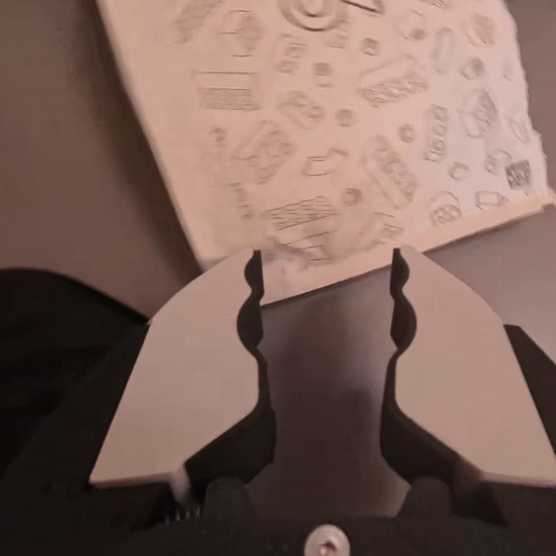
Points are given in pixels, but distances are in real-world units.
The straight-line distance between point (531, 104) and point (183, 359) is 23.0 centimetres.
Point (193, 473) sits 6.6 centimetres from the camera.
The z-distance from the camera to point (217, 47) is 16.6 centimetres.
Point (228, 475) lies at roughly 7.2 centimetres from the camera.
